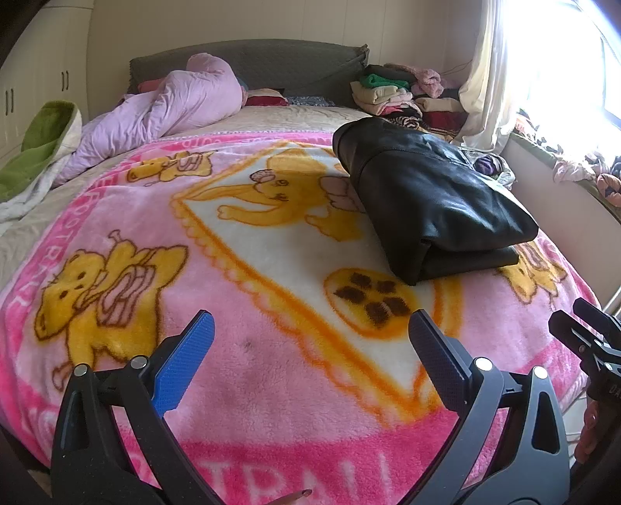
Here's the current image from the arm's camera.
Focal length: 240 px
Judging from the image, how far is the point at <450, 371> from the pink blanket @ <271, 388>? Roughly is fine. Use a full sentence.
The distance of the point at <450, 371> from the pink blanket @ <271, 388> is about 111 millimetres.
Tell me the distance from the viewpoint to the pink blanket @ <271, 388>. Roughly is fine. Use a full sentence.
The estimated depth of the pink blanket @ <271, 388> from the camera is 134 millimetres.
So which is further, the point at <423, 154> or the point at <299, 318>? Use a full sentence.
In this photo, of the point at <423, 154> and the point at <299, 318>, the more distant one is the point at <423, 154>.
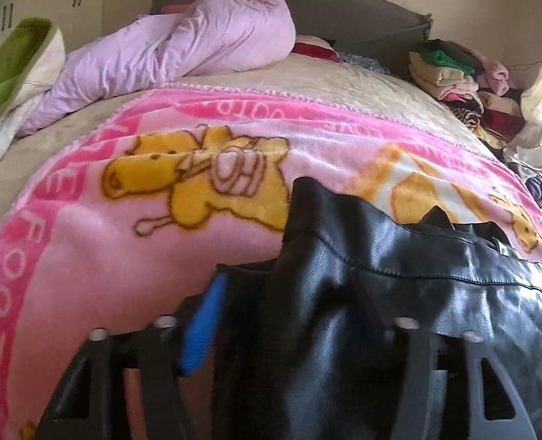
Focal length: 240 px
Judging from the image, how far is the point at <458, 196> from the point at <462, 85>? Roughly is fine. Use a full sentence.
The distance of the point at <458, 196> from the point at <462, 85> is about 1316 millimetres.
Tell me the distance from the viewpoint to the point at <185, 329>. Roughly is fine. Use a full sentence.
The estimated depth of the point at <185, 329> from the camera is 72 millimetres.
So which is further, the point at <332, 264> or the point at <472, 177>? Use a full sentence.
In this photo, of the point at <332, 264> and the point at <472, 177>, the more distant one is the point at <472, 177>.
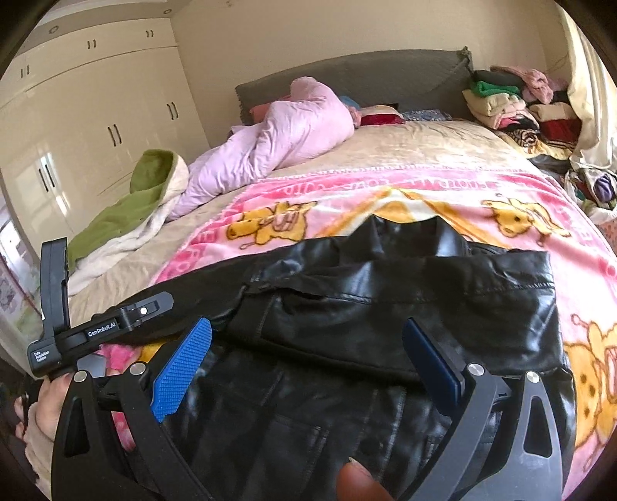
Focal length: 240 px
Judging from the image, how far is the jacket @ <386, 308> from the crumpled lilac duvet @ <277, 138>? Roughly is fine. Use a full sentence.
The distance of the jacket @ <386, 308> from the crumpled lilac duvet @ <277, 138> is about 807 millimetres.
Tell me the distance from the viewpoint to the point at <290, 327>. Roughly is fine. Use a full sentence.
The estimated depth of the point at <290, 327> from the camera is 252 millimetres.
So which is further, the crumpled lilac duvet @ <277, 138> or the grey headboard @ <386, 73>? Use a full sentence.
In this photo, of the crumpled lilac duvet @ <277, 138> and the grey headboard @ <386, 73>, the more distant one is the grey headboard.
